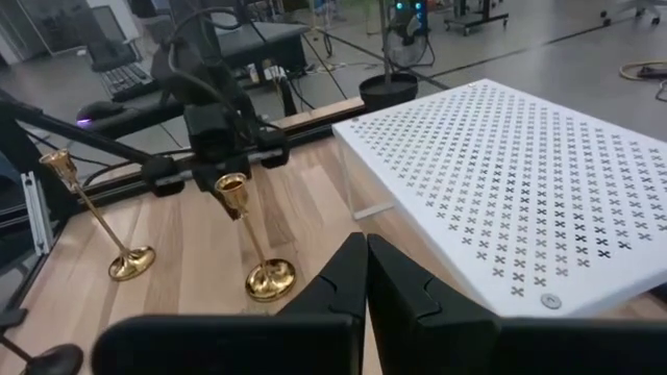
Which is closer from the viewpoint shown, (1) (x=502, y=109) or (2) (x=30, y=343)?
(1) (x=502, y=109)

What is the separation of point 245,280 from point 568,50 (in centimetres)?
398.7

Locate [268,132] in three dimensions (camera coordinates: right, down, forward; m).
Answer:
(-0.090, -0.078, 0.465)

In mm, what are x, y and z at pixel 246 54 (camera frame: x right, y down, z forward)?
(-280, -433, 1082)

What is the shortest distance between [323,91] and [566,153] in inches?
127.66

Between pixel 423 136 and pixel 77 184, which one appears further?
pixel 77 184

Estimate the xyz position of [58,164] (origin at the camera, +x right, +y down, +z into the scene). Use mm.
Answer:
(-333, -31, 407)

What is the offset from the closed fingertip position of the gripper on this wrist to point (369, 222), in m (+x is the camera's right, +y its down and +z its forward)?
(0.042, 0.030, 0.397)

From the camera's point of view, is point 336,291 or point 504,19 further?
point 504,19

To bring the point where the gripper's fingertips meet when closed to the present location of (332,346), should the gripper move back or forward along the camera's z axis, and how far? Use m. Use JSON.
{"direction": "back", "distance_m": 0.075}

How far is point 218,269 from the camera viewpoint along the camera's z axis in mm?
479

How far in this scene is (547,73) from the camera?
2891 millimetres

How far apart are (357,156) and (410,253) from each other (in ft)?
0.52

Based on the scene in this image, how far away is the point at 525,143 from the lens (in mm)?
325

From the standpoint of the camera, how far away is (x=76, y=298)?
47.8 centimetres

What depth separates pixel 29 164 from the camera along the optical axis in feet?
1.97

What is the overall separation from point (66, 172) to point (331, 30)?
16.964 ft

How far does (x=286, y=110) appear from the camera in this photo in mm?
1545

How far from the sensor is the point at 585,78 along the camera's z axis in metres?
2.66

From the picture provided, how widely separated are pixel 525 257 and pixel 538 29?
4718 mm

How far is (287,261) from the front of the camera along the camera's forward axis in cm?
45.9

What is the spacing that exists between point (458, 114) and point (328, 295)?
38.3cm

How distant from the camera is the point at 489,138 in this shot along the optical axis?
34.7cm

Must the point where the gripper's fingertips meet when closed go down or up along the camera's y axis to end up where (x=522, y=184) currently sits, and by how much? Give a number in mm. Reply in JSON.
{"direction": "up", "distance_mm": 23}

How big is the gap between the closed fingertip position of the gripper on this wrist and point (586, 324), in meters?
0.08

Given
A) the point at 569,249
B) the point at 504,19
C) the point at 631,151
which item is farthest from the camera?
the point at 504,19

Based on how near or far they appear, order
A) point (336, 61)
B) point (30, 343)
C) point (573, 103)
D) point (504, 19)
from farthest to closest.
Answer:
point (504, 19) > point (336, 61) > point (573, 103) > point (30, 343)
